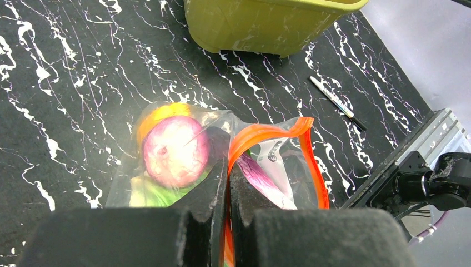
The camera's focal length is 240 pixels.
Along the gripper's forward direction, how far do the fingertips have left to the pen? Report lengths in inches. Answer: roughly 11.9 inches
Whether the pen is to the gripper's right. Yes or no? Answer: yes
